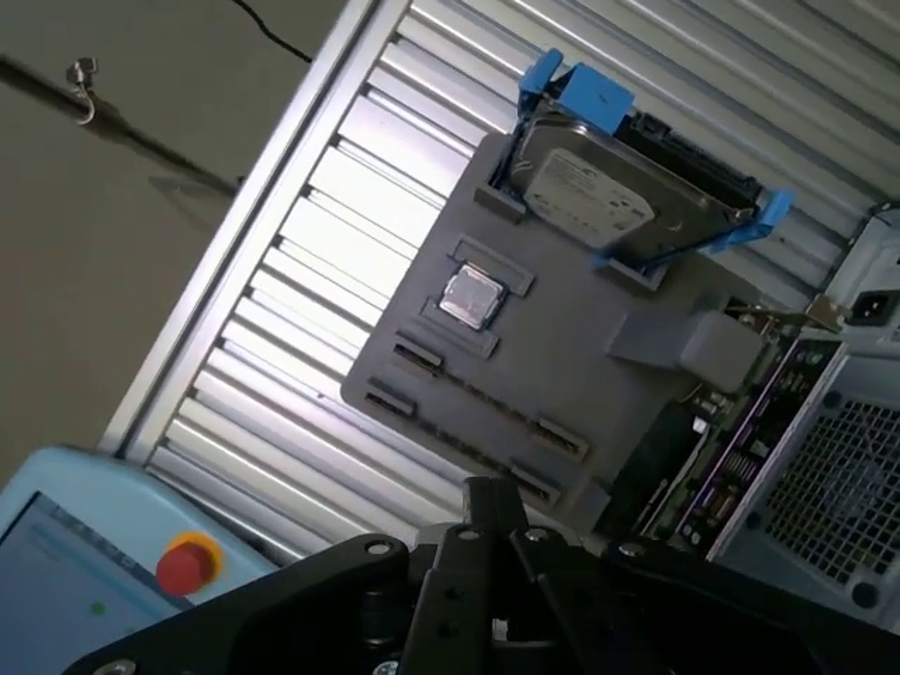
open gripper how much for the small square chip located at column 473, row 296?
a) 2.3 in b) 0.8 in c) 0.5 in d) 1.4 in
d
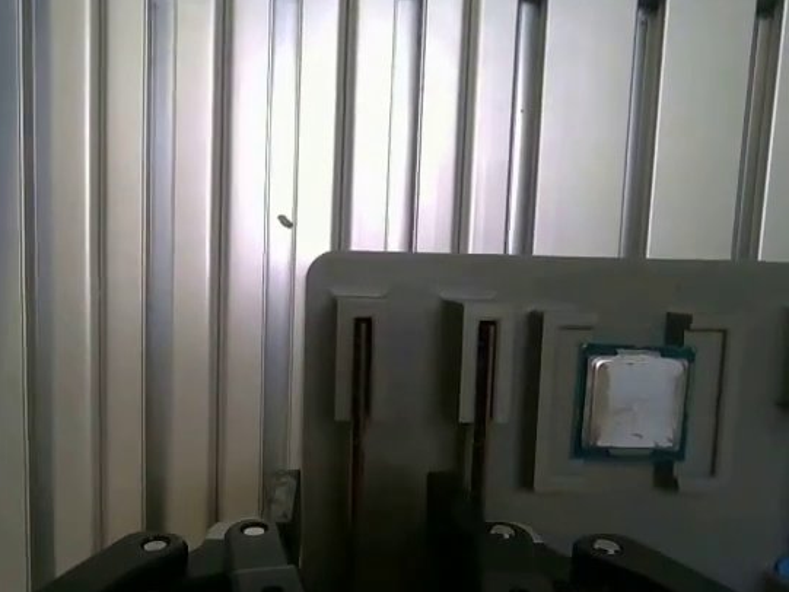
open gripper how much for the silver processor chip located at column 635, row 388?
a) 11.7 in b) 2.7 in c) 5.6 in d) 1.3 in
d
